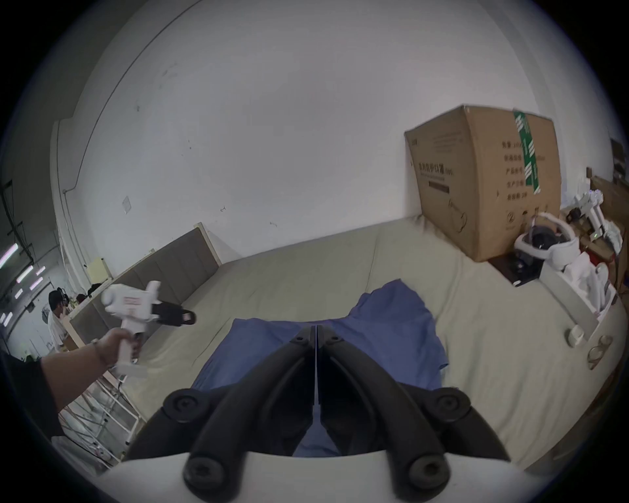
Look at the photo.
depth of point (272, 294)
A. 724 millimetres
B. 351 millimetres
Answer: A
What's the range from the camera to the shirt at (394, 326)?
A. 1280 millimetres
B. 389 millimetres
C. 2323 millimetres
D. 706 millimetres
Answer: B
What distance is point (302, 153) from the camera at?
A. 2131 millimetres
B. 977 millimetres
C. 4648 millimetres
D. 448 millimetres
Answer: B
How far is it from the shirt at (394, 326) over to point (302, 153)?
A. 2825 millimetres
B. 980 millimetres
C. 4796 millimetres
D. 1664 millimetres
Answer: B
